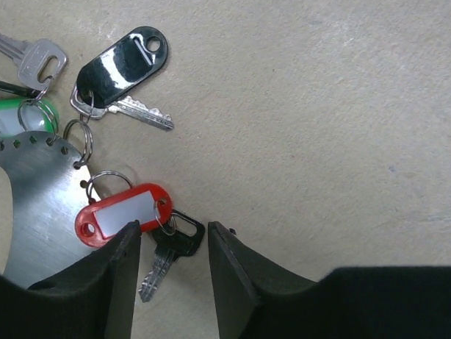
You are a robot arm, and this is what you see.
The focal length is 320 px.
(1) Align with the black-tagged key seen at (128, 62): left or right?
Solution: Left.
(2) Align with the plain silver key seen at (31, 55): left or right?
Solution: Left.
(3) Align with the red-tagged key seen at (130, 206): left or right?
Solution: Left.
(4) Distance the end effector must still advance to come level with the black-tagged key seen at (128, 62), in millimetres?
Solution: ~55 millimetres.
